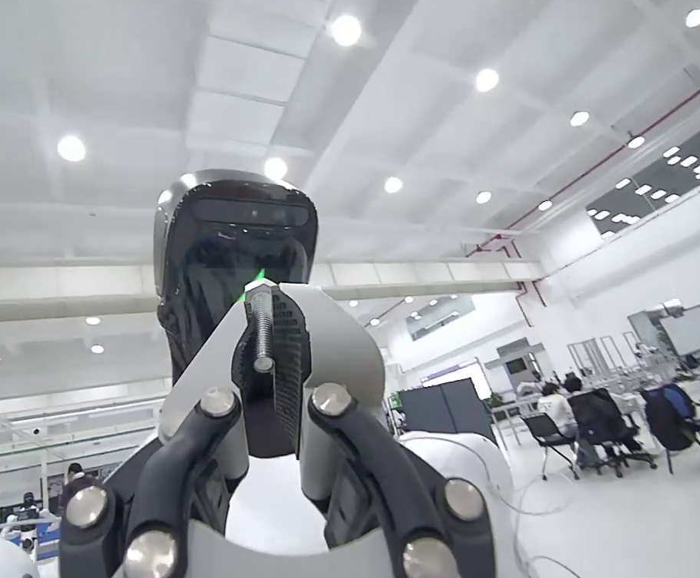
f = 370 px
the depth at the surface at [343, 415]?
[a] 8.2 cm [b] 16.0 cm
[a]

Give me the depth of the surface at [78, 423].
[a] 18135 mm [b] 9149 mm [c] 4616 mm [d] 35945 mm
[c]

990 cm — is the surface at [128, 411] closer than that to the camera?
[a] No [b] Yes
[b]

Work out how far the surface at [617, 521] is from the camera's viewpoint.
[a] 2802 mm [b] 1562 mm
[a]

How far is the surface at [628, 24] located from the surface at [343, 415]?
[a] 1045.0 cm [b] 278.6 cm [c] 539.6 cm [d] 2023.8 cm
[c]

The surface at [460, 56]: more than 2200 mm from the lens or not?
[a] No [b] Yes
[b]

